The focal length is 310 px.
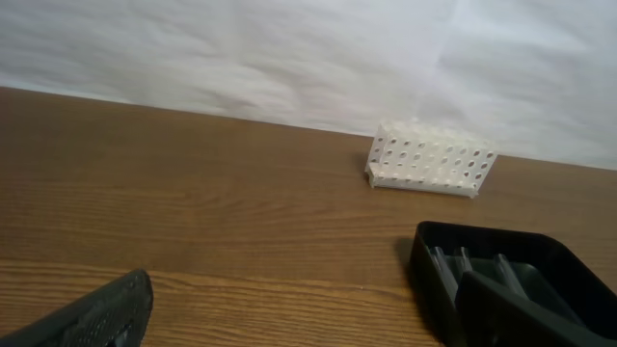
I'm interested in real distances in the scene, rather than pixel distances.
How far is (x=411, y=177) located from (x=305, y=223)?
0.651ft

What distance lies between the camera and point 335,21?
53.4cm

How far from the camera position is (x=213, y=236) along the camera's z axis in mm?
338

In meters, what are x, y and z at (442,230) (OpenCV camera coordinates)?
(0.158, 0.064, 0.351)

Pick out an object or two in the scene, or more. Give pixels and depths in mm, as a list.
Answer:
- plain white backdrop (242, 58): 560 mm

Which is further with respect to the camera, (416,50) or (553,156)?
(553,156)

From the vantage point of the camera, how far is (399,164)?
46.6 cm

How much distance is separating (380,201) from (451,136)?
150mm

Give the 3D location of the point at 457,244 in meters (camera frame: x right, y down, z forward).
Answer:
(0.180, 0.081, 0.361)

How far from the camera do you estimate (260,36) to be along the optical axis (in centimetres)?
54.1

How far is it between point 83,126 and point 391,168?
0.485 meters

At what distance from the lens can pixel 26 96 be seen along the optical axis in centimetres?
54.2

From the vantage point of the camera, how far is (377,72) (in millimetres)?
583

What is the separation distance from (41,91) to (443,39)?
2.432ft

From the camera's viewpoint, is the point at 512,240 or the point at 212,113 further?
the point at 212,113

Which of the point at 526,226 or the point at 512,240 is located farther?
the point at 526,226

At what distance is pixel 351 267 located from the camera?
333 mm

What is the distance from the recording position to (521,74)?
59.4 cm
